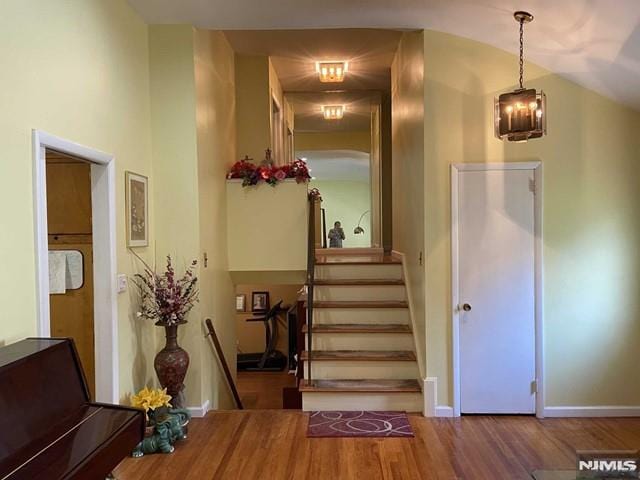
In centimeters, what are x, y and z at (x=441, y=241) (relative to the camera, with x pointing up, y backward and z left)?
(-1, -371, -98)

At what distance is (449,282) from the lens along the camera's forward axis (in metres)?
3.71

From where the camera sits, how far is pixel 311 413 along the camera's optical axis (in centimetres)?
375

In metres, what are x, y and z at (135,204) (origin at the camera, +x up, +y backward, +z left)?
(0.26, -3.31, 1.33)

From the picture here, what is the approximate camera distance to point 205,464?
9.52 feet

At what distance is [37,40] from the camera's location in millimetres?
2209

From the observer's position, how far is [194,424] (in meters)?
3.55

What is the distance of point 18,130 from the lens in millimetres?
2068

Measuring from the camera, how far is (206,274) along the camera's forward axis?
388 cm

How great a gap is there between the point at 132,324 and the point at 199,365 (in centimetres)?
69

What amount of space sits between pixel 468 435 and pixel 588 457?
136 centimetres

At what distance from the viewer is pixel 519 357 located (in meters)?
3.68

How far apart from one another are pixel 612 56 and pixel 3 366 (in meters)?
3.81

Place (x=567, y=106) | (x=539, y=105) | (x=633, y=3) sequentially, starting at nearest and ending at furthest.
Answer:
1. (x=633, y=3)
2. (x=539, y=105)
3. (x=567, y=106)

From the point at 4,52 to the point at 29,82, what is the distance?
0.63ft

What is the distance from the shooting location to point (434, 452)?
10.1 feet

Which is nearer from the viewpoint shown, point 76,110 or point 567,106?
point 76,110

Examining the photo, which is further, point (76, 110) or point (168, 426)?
point (168, 426)

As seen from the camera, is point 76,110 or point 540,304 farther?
point 540,304

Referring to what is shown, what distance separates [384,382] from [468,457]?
1.07 m

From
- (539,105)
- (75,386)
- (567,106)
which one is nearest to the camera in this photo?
(75,386)

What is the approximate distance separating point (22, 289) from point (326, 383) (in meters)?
2.55

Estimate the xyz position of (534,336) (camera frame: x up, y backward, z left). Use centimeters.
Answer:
(-77, -367, -172)
